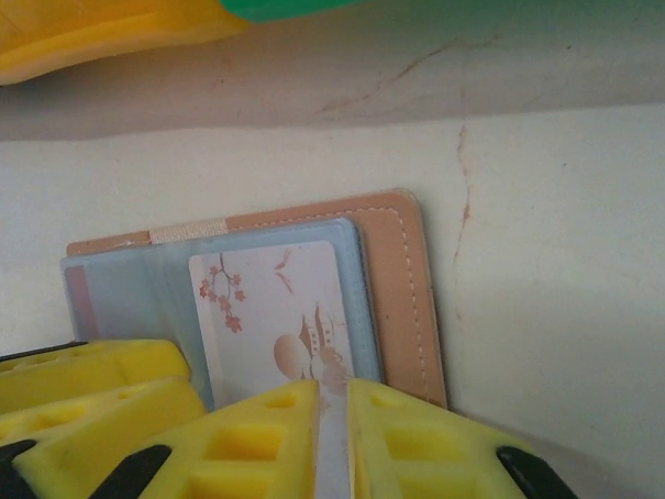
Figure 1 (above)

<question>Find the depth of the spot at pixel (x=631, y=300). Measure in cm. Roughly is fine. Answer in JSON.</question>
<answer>{"answer_cm": 8}</answer>
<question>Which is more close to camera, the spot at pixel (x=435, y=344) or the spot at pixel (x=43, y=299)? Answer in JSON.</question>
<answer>{"answer": "spot at pixel (x=435, y=344)"}</answer>
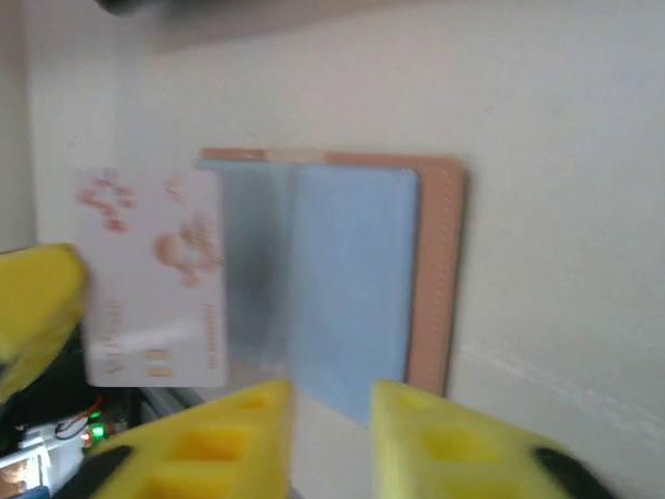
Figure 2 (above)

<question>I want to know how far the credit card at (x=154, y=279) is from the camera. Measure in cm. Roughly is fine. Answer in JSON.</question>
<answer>{"answer_cm": 16}</answer>
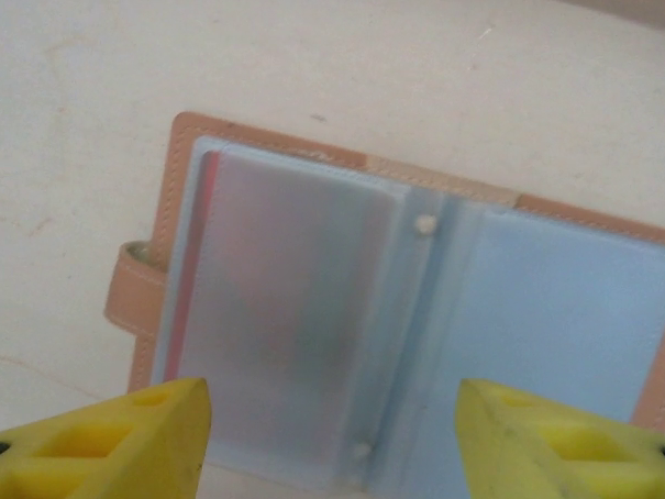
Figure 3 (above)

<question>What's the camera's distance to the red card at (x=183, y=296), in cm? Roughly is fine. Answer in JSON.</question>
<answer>{"answer_cm": 13}</answer>
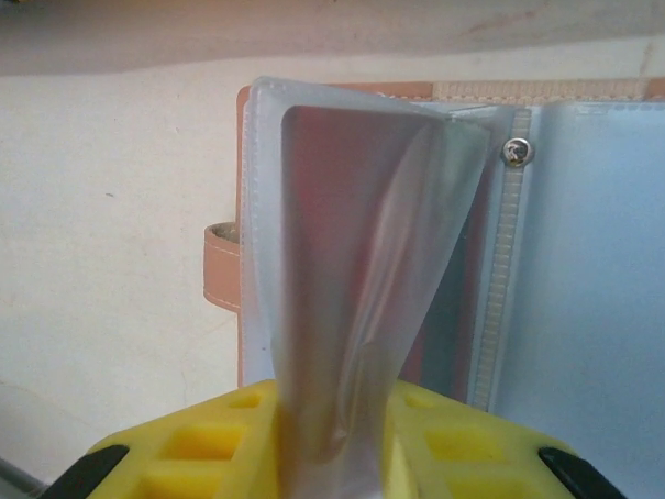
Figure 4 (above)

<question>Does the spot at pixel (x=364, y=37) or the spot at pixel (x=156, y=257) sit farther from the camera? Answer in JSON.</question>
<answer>{"answer": "spot at pixel (x=156, y=257)"}</answer>
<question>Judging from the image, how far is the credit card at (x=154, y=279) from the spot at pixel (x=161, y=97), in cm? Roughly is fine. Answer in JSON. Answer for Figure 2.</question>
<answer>{"answer_cm": 16}</answer>
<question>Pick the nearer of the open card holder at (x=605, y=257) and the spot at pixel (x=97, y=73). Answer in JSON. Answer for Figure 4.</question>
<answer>{"answer": "open card holder at (x=605, y=257)"}</answer>
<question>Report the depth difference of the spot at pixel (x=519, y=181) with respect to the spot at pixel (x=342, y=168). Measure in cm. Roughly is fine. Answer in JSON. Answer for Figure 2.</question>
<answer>{"answer_cm": -4}</answer>
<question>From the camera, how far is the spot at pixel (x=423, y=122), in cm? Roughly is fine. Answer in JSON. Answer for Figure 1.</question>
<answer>{"answer_cm": 10}</answer>
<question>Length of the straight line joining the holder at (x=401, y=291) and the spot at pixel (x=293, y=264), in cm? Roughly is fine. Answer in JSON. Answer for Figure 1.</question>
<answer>{"answer_cm": 3}</answer>
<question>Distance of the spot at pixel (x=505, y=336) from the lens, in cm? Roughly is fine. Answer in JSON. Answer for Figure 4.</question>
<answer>{"answer_cm": 11}</answer>
